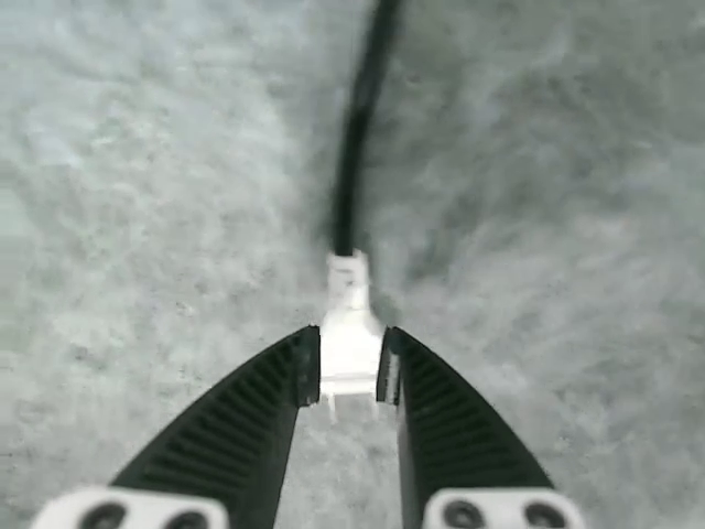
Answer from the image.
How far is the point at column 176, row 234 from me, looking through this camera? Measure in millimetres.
The camera is separated from the point at column 176, row 234 by 128 millimetres.
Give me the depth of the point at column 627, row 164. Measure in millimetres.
In this image, the depth of the point at column 627, row 164 is roughly 118 millimetres.
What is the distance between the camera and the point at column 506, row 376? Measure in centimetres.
The z-distance from the camera to the point at column 506, row 376 is 15.0 centimetres.
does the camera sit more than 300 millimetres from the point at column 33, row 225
no
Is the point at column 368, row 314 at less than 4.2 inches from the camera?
no
